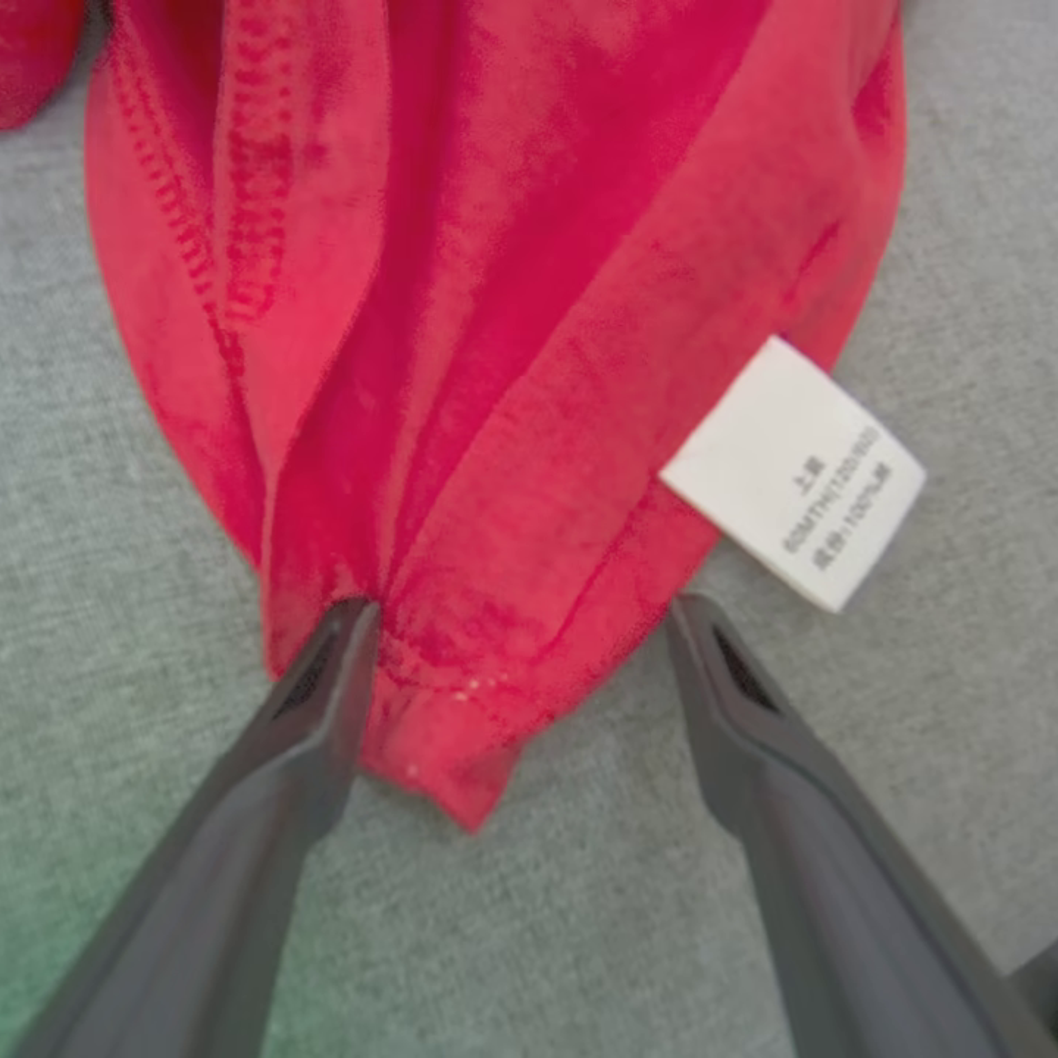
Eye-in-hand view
Suppose a tracker confused the two and placed the gathered red hem at pixel <479, 296> at the white care label at pixel <794, 475>'s location. In the image, is its error toward the right or left?
Right

Which horizontal direction in the image must a gripper holding the gathered red hem at pixel <479, 296> go to deliver it to the white care label at pixel <794, 475>, right or left?
Right

